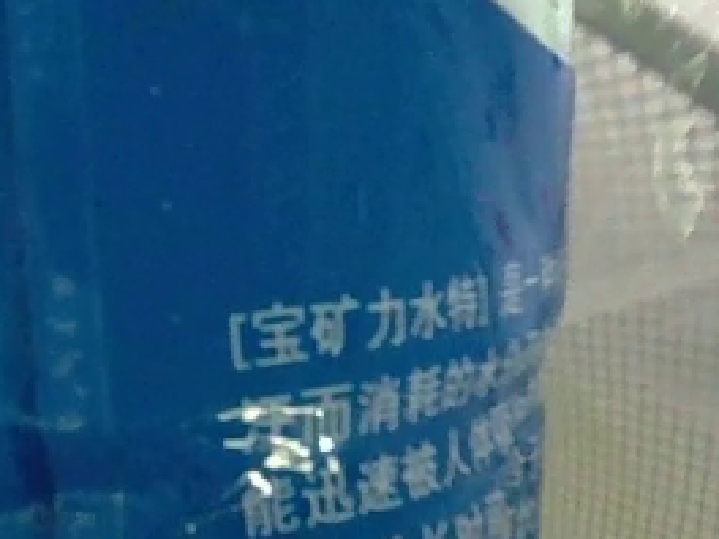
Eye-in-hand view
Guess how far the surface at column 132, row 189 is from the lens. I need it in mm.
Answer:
46 millimeters
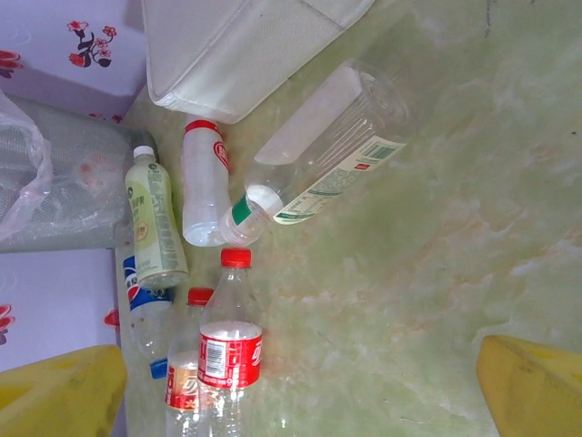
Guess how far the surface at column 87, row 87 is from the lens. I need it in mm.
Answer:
664 millimeters
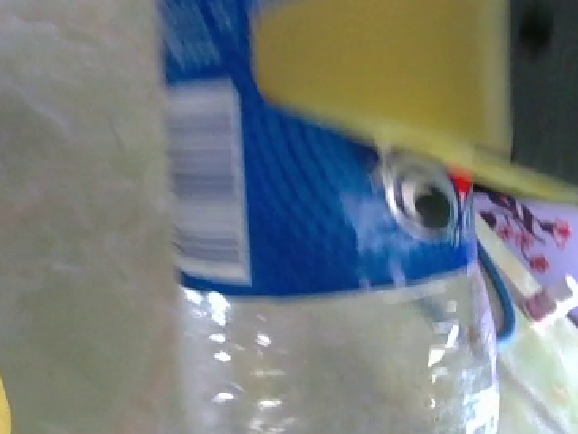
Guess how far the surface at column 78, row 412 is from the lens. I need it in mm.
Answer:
271 millimeters
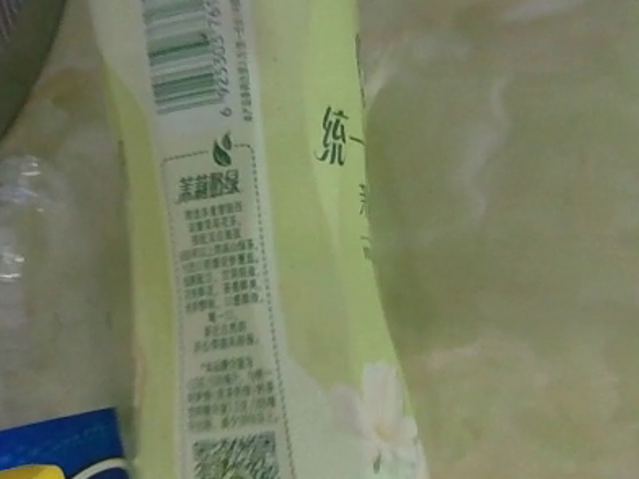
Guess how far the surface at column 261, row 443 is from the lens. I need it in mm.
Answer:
113 millimeters
